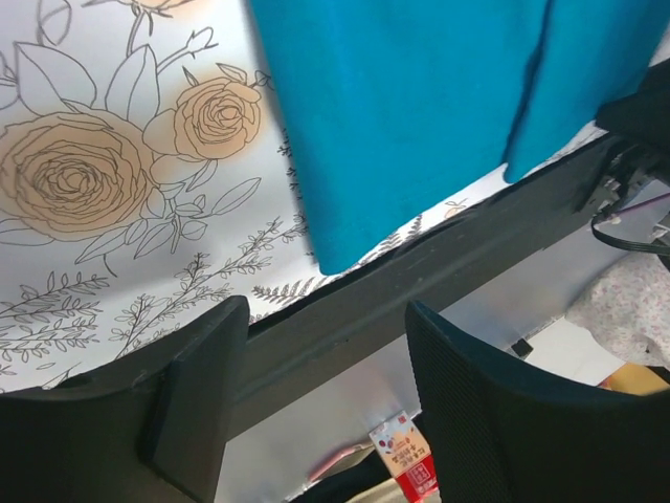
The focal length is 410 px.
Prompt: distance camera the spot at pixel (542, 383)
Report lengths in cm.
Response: 7.3 cm

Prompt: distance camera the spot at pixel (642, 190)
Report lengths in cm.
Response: 37.9 cm

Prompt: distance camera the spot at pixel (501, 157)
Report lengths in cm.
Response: 21.0 cm

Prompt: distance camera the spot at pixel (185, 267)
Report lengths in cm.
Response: 15.4 cm

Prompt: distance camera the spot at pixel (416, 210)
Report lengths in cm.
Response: 20.1 cm

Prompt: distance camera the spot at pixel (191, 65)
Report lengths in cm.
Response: 10.3 cm

